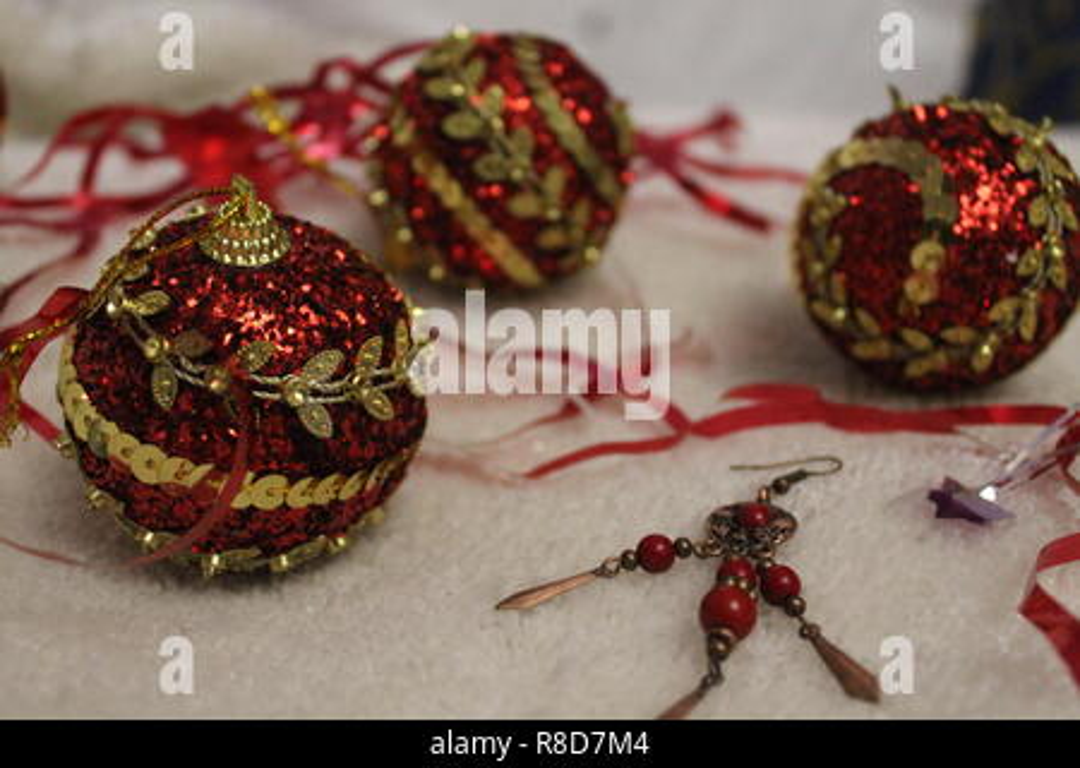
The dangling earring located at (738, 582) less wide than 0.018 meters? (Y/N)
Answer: N.
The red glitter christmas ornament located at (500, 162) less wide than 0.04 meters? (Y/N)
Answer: N.
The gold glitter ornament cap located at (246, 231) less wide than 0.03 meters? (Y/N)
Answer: Y.
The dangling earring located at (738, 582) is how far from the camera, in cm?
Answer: 35.4
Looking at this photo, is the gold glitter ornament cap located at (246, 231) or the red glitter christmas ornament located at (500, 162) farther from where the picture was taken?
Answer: red glitter christmas ornament
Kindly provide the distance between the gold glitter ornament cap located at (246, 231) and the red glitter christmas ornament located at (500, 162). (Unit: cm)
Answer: 8.0
